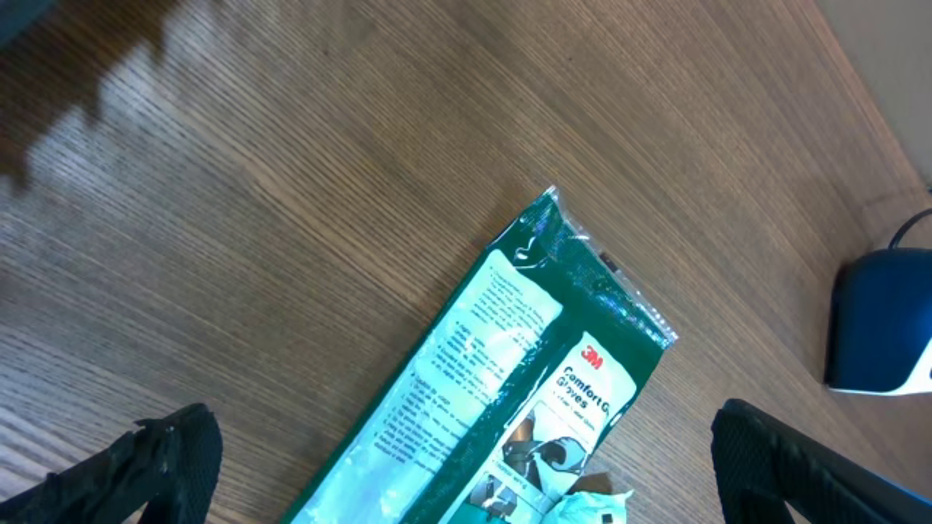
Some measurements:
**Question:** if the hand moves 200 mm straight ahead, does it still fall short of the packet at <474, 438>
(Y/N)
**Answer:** N

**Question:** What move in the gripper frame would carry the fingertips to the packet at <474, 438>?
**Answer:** 4 mm right, 118 mm down, 109 mm forward

